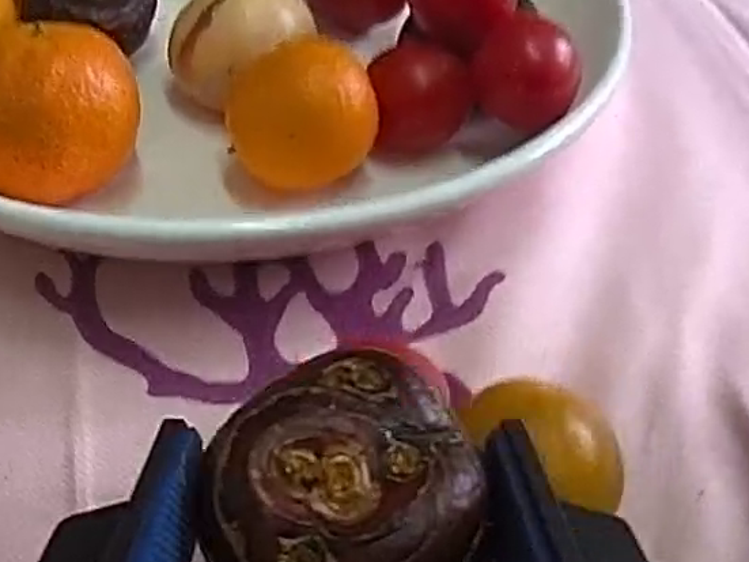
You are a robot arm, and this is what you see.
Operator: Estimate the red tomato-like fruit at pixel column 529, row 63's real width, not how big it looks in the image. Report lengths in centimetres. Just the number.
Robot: 2.7
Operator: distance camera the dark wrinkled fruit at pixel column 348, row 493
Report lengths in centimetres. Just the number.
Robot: 10.6
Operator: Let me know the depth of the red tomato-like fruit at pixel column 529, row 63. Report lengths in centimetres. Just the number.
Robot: 19.8
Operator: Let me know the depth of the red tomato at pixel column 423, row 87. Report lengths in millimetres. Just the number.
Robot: 207
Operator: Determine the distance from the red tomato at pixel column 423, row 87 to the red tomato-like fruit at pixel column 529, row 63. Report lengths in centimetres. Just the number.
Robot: 2.7
